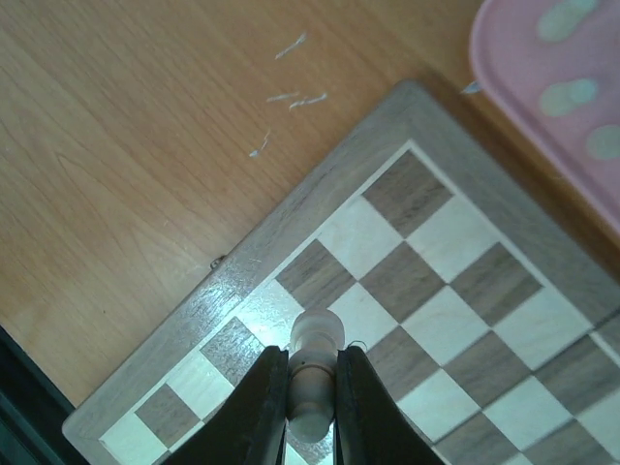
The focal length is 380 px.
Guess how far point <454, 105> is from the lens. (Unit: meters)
0.192 meters

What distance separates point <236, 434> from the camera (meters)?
0.055 meters

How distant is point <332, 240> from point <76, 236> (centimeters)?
16.9 centimeters

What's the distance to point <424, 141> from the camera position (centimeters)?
17.3 centimeters

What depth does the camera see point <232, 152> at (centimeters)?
21.5 centimeters

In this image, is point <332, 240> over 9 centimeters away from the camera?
Yes

